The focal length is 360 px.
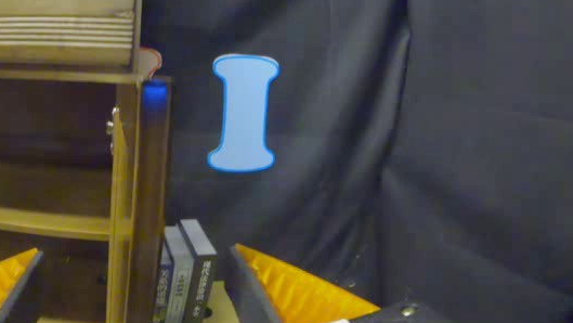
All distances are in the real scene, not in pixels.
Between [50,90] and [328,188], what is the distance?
69.8 centimetres

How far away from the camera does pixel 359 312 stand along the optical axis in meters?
0.110

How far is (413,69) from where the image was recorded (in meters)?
0.823

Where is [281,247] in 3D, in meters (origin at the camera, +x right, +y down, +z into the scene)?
(0.001, 0.254, 0.897)

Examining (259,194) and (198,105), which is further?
(259,194)

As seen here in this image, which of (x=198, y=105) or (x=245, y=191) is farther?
(x=245, y=191)

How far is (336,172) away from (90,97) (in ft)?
2.021

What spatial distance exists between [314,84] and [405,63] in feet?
0.898

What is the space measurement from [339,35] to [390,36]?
0.504 ft

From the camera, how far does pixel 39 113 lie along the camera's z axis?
509mm

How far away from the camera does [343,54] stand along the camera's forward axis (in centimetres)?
79.6

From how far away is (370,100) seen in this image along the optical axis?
0.852 m

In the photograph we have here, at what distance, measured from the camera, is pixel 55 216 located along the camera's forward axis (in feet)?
1.162

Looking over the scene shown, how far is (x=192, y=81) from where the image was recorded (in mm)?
662

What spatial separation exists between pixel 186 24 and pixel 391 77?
53.2 centimetres

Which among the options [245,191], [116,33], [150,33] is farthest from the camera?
[245,191]

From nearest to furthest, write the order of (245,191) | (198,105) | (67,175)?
(67,175), (198,105), (245,191)

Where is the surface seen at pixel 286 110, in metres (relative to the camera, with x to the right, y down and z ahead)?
(0.002, -0.129, 0.777)

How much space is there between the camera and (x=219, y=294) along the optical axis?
2.614 feet

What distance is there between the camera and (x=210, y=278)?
57.7cm

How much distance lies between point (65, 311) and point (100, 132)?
1.356ft

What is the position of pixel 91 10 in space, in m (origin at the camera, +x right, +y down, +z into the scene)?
(-0.175, -0.164, 0.255)

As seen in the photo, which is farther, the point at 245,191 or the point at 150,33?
the point at 245,191
